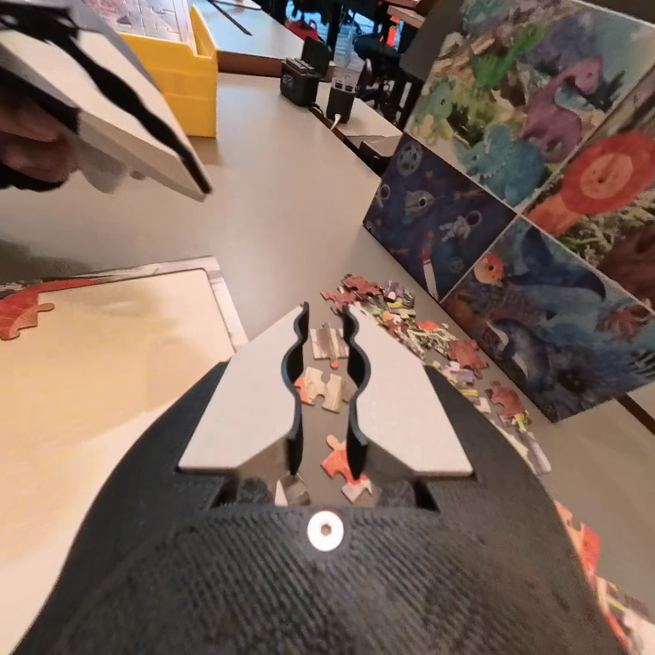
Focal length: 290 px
Taking depth into account, what's the distance between the board near 96,360 and the yellow bin near 185,76?
(a) 1.424 metres
(b) 0.579 metres
(c) 0.908 metres
(d) 0.369 metres
(d)
Going by depth from the camera, is the yellow bin near 185,76 the nearer one relative to the board near 96,360?
(a) Yes
(b) No
(b)
is pixel 179,196 further away than 0.24 metres from cam
(a) No
(b) Yes
(b)
Give the 3D distance separating pixel 369,23 and pixel 233,46.
(a) 4.372 metres
(b) 7.926 metres
(a)
How far apart are pixel 607,503 and pixel 115,458 in real space, point to point?
(a) 0.356 metres
(b) 0.254 metres
(c) 0.499 metres
(d) 0.701 metres
(a)
Depth ordering question: pixel 369,23 in front of pixel 607,503 relative to the camera?
(a) No
(b) Yes
(a)
